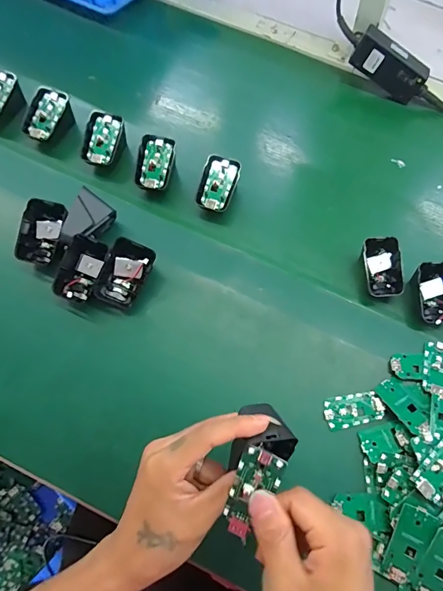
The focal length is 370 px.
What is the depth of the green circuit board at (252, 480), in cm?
26.1
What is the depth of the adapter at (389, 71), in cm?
56.6
